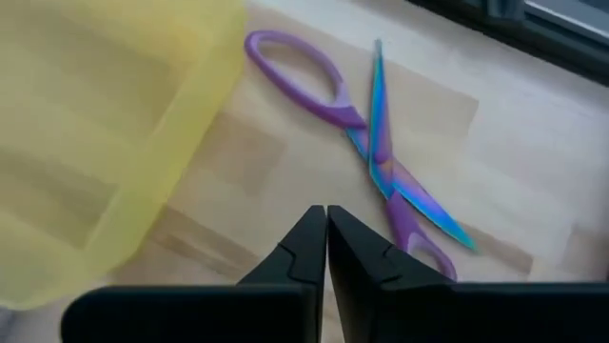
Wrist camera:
**At what distance from the camera does the purple scissors located at (377, 143) appear? (in cm)**
Roughly 21.3 cm.

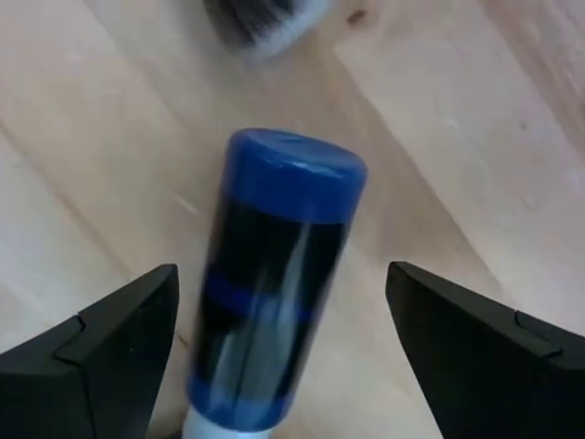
**At what distance from the camera does the blue-capped dark bottle located at (288, 195) appear? (in cm)**
Roughly 8.2 cm.

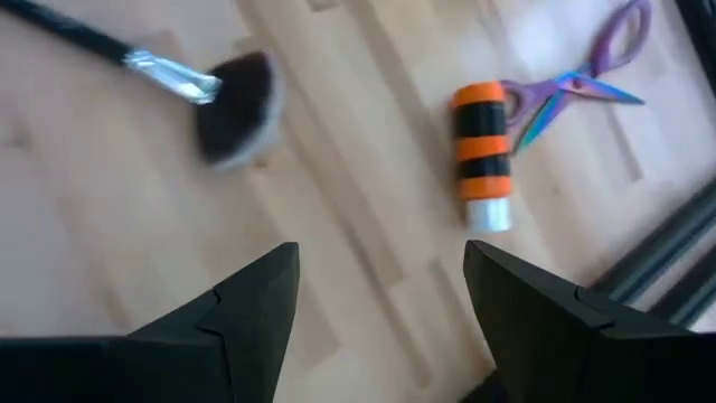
**At what distance from the camera does the spot at (542, 286) appear? (in cm)**
Roughly 7.4 cm.

